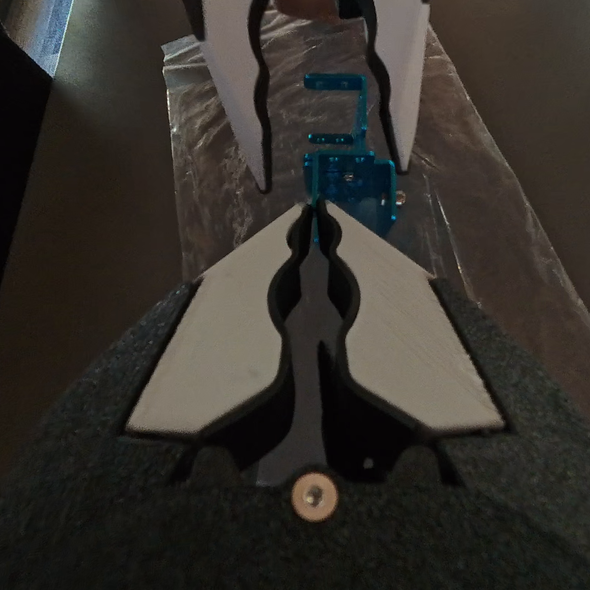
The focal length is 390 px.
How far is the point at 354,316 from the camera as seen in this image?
8.6 centimetres

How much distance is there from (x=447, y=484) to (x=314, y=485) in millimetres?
21

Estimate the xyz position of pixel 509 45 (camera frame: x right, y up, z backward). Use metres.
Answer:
(0.124, 0.144, -0.201)

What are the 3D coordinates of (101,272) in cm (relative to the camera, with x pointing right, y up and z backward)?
(-10.7, 1.6, -22.9)

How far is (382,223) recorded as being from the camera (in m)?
0.16

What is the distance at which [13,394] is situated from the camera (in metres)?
0.22

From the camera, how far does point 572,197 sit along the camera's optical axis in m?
0.17

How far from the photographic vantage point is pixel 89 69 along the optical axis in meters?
0.29

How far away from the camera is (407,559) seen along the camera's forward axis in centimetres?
5.0

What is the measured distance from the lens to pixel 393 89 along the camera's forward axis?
0.473 ft

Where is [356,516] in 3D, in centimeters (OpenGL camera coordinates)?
(0.8, -2.7, -5.3)

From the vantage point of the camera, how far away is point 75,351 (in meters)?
0.22

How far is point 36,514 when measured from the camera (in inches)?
2.37
